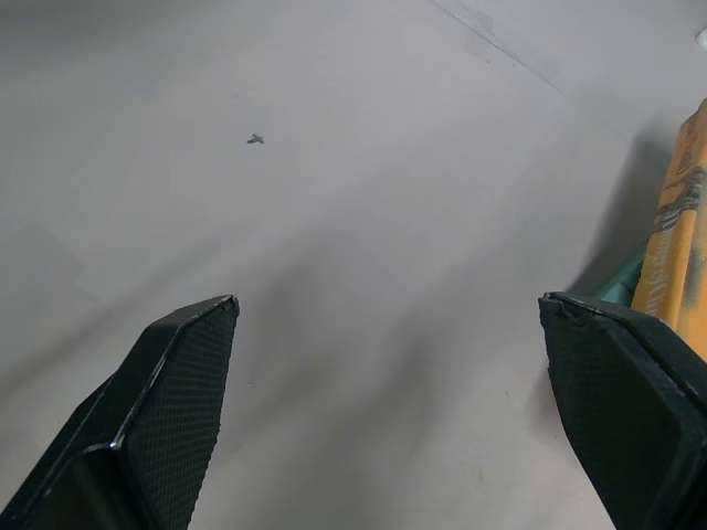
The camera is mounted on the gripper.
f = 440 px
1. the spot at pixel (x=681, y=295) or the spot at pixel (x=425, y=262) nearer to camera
Between the spot at pixel (x=681, y=295) and the spot at pixel (x=425, y=262), the one closer to the camera is the spot at pixel (x=681, y=295).
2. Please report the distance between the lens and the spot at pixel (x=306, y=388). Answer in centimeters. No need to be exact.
Measured from the camera, the spot at pixel (x=306, y=388) is 16 cm away.
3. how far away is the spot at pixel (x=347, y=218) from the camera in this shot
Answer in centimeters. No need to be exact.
The camera is separated from the spot at pixel (x=347, y=218) by 21 cm.
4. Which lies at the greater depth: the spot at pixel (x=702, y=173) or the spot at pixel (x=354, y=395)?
Seen from the camera, of the spot at pixel (x=702, y=173) and the spot at pixel (x=354, y=395) the further one is the spot at pixel (x=702, y=173).
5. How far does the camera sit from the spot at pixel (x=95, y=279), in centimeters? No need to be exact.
The distance from the camera to the spot at pixel (x=95, y=279) is 17 cm.
